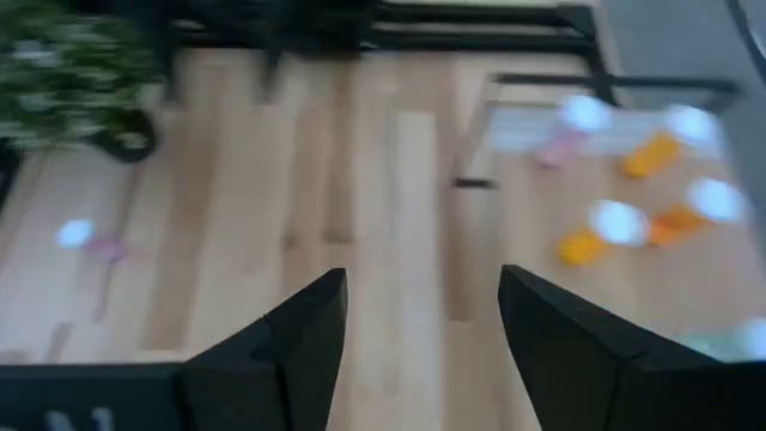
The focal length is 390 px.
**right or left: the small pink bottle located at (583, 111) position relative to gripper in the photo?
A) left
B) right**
B) right

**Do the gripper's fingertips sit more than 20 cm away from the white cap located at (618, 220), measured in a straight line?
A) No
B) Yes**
A) No

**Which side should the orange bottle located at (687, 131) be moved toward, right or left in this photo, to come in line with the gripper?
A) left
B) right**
A) left

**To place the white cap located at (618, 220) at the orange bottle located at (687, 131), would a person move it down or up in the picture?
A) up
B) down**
A) up

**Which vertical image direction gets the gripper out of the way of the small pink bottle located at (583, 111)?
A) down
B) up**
A) down

